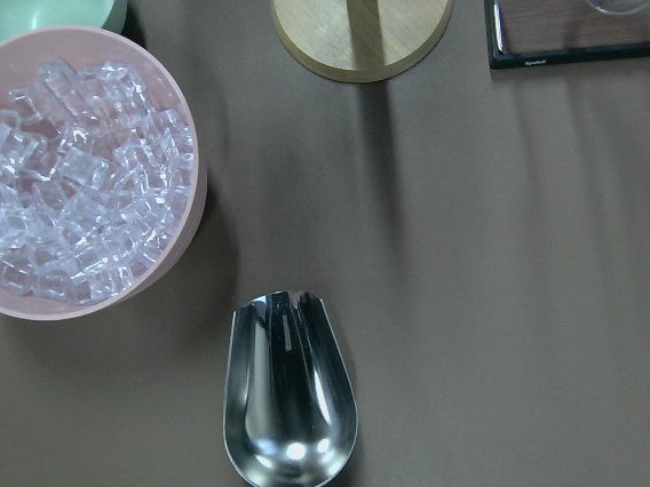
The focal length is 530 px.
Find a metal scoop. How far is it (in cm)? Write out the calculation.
Location: (290, 414)
Edge pixels: (223, 420), (356, 420)
Apparent size = 356 - 223 = 133 px
True size ≈ 9.7 cm
Distance from the camera = focal length · true size / apparent size = 530 · 9.7 / 133 = 38.7 cm
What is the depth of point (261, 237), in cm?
43.0
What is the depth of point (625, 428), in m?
0.391
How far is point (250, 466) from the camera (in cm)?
37.4
